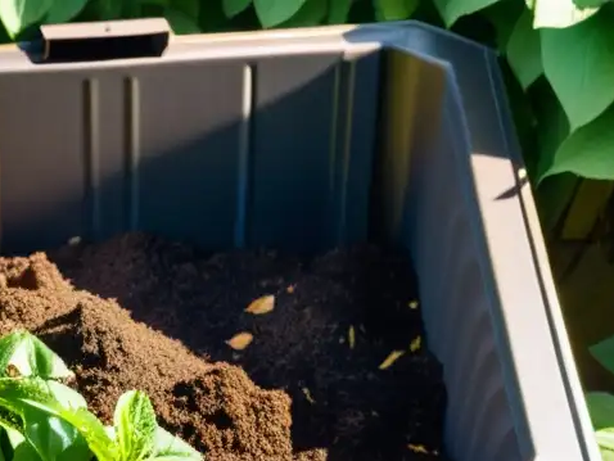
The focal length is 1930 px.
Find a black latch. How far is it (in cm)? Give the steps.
Pixel: (104, 40)
Edges: (41, 45), (170, 36)
Span in the image = sqrt((170 - 41)^2 + (45 - 36)^2) = 129 px
True span: about 9.9 cm
Distance = focal length * true span / span in the image = 1930 * 9.9 / 129 = 148.1 cm
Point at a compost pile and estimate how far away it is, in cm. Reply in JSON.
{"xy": [189, 355], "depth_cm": 147.0}
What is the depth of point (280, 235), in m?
1.618
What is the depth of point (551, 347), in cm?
129.5
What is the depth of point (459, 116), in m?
1.433
